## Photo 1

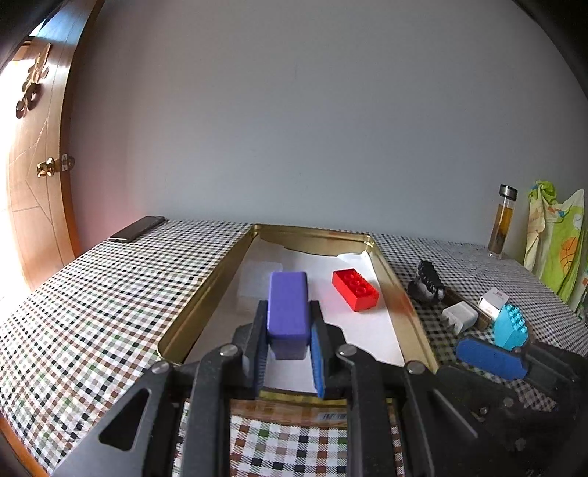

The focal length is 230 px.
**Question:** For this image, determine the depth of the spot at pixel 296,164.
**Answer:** roughly 48.0cm

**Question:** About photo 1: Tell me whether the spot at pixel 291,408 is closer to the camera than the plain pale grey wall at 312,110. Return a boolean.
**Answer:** true

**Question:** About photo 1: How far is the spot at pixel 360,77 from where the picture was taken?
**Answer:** roughly 38.2cm

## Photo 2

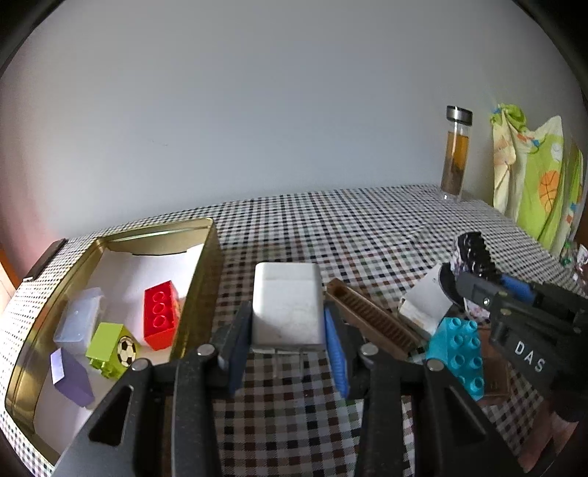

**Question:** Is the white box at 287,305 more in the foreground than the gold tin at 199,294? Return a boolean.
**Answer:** true

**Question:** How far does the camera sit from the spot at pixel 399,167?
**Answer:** roughly 43.1cm

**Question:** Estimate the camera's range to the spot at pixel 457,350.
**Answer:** roughly 10.1cm

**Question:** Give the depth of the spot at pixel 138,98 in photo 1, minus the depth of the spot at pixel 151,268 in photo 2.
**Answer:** 17.0cm

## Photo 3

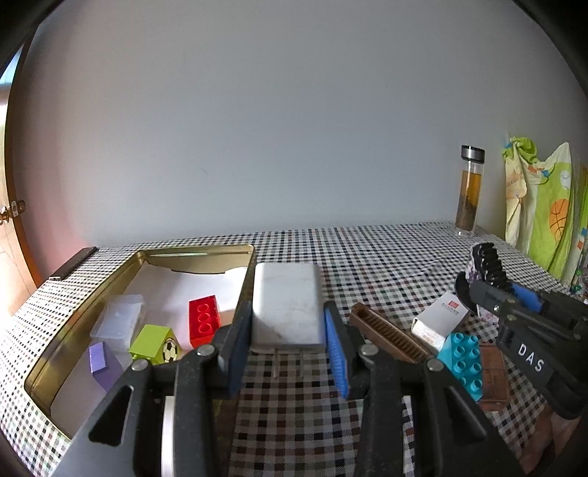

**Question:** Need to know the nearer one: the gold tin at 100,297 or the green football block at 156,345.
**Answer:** the green football block

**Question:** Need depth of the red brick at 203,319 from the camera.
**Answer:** roughly 20.2cm

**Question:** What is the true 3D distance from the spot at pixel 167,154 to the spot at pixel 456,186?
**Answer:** roughly 69.7cm

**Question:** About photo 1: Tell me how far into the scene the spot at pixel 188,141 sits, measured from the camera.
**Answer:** roughly 46.6cm

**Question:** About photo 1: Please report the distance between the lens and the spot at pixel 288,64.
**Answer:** roughly 38.2cm

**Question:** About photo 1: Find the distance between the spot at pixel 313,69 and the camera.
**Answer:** roughly 38.5cm

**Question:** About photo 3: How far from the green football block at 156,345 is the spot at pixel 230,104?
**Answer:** roughly 41.8cm

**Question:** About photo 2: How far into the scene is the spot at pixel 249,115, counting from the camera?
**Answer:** roughly 33.8cm

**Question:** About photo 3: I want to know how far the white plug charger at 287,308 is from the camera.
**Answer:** roughly 10.5cm

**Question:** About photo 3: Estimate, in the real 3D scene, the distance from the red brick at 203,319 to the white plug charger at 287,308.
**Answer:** roughly 13.3cm

